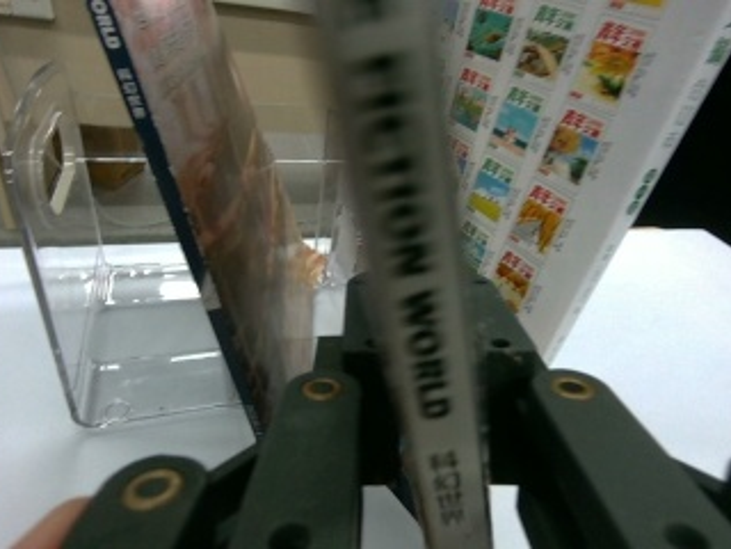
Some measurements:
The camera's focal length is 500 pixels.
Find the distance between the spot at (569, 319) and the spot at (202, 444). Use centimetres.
About 19.5 centimetres.

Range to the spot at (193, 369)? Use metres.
About 0.293 metres.

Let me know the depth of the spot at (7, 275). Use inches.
About 13.4 inches.

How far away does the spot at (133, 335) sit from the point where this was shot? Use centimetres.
About 31.0 centimetres.

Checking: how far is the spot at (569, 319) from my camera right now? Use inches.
About 9.4 inches.

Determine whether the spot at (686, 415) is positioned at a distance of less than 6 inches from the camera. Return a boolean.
False

